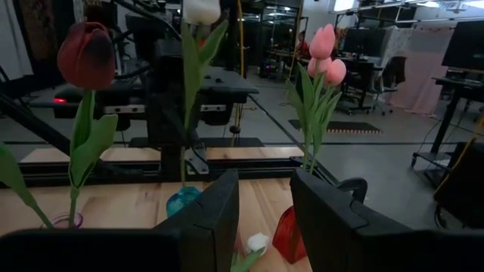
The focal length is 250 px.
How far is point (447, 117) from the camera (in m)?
2.636
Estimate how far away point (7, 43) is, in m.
2.862
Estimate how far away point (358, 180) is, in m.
0.571
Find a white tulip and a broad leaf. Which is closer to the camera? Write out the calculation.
White tulip: pixel (258, 242), depth ≈ 38.6 cm
Broad leaf: pixel (86, 154), depth ≈ 19.5 cm
Depths: 19.5 < 38.6
Answer: broad leaf
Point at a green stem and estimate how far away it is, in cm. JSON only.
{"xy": [46, 221], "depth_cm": 24.1}
